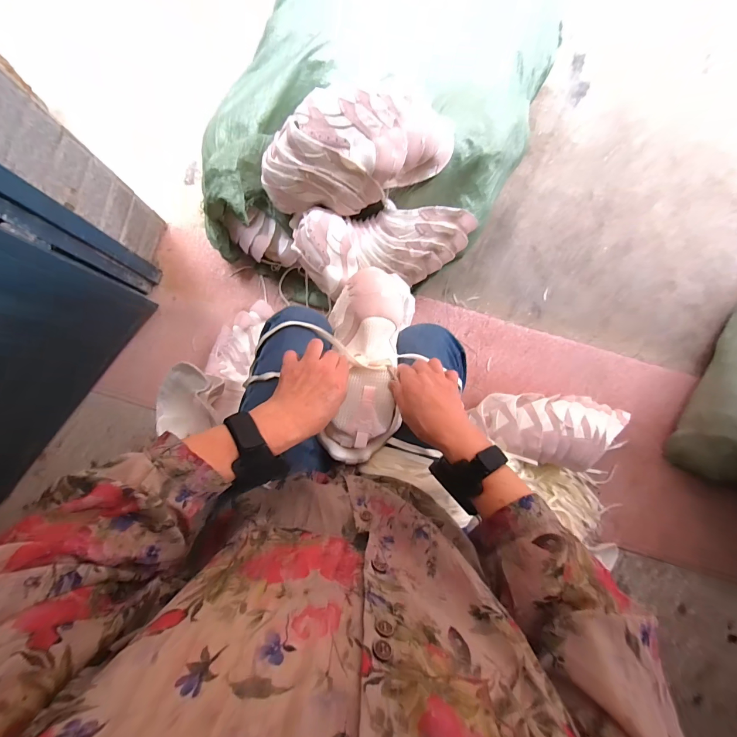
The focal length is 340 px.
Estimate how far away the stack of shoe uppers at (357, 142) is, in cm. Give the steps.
Opposite edges: (264, 152), (453, 152)
Actual size: about 37.3 cm
Size in pixels = 453 - 264 = 189 px
Depth = focal length * actual size / size in pixels = 340 * 37.3 / 189 = 67.1 cm
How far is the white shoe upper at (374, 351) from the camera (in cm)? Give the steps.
Opposite edges: (377, 267), (353, 463)
Actual size: about 26.9 cm
Size in pixels = sqrt((377 - 353)^2 + (463 - 267)^2) = 197 px
Depth = focal length * actual size / size in pixels = 340 * 26.9 / 197 = 46.4 cm
